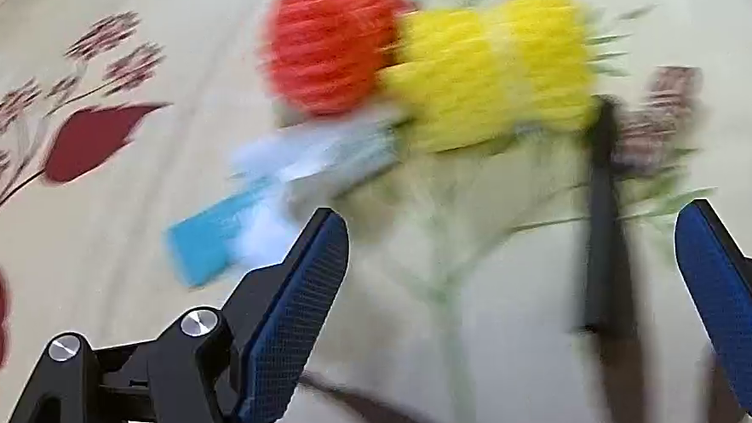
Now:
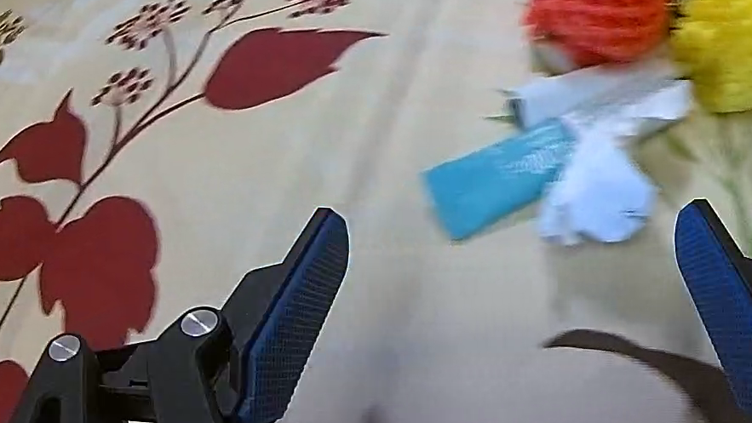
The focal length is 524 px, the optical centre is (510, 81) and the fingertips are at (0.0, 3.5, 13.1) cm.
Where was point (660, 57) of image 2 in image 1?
[382, 102]
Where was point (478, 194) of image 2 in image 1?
[207, 247]
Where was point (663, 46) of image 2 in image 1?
[382, 91]
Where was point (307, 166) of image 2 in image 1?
[99, 230]
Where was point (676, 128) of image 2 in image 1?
[393, 171]
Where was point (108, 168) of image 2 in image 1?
out of view
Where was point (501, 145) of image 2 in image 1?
[224, 202]
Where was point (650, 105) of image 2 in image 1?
[345, 154]
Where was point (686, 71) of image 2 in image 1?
[406, 112]
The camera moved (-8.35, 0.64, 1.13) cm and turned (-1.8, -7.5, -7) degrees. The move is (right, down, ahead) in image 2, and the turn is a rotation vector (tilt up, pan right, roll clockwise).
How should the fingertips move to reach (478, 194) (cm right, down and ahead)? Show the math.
In image 1: (207, 247)
Lens distortion: too large to triangulate
Depth ≈ 16.0 cm
Right of the camera = (x - centre x) * depth / focal length = (478 - 510) * 16.0 / 524 = -1.0 cm
Down from the camera = (y - centre y) * depth / focal length = (194 - 81) * 16.0 / 524 = 3.5 cm
From the fingertips = (right, down, depth) - fingertips = (-1.0, 3.5, 16.0) - (0.0, 3.5, 13.1) = (-1.0, 0.0, 2.9) cm
Would closing now pinch that exact spot? no
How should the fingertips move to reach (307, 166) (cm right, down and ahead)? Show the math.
In image 1: (99, 230)
Lens distortion: too large to triangulate
Depth ≈ 17.8 cm
Right of the camera ≈ -7.4 cm
Down from the camera ≈ 3.1 cm
From the fingertips = (right, down, depth) - fingertips = (-7.4, 3.1, 17.8) - (0.0, 3.5, 13.1) = (-7.4, -0.4, 4.7) cm
Would closing now pinch that exact spot? no
